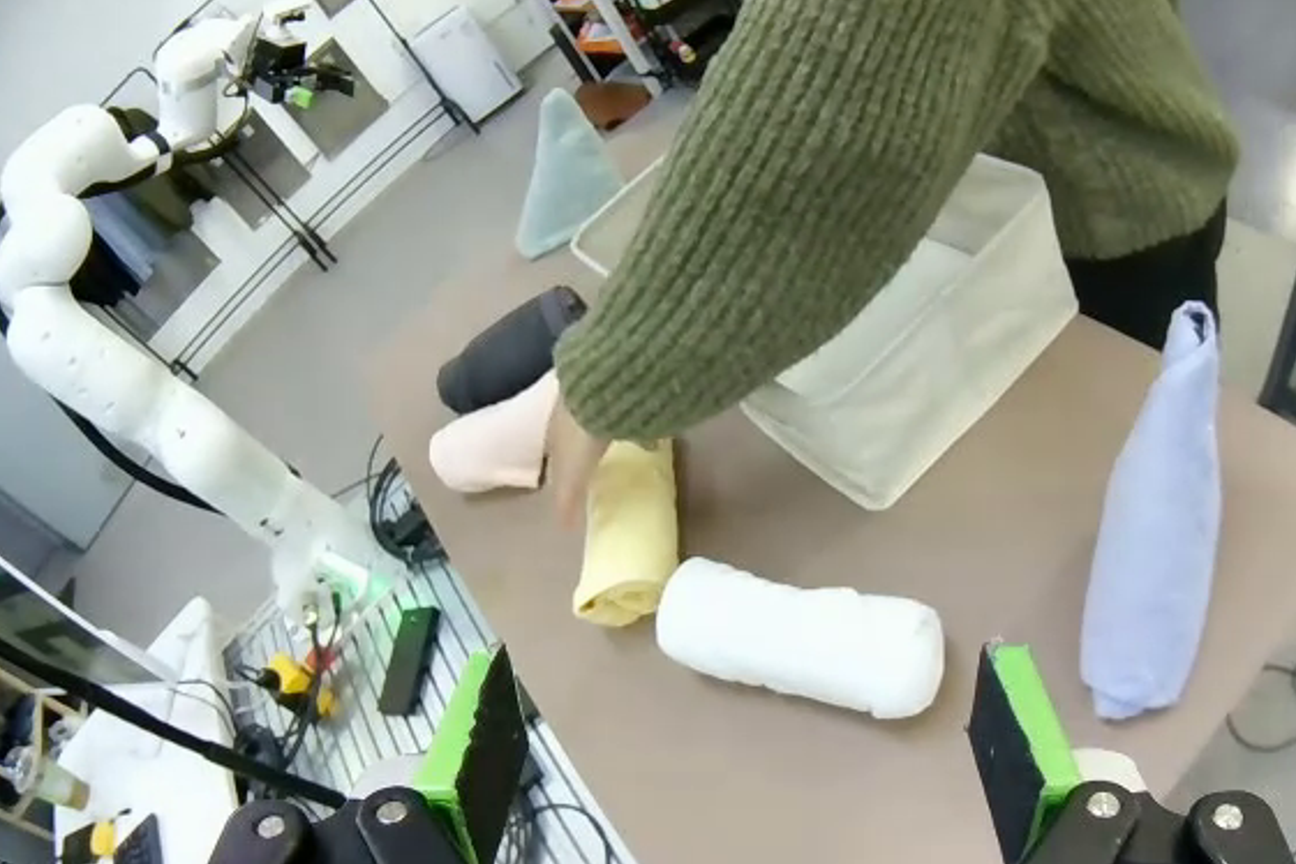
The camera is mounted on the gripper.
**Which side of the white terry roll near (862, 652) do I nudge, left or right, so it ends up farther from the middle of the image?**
left

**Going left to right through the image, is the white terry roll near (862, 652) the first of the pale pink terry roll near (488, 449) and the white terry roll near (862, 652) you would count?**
no

